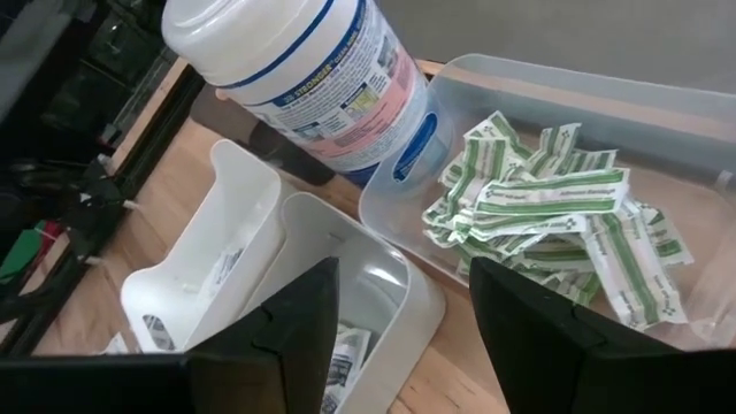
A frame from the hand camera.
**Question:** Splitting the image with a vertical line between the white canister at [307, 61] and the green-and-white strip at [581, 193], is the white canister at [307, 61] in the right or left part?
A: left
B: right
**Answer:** A

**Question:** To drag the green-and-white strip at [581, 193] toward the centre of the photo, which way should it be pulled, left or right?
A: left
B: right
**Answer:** A

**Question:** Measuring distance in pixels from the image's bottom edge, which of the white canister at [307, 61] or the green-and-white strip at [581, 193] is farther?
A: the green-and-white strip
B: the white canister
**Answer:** B

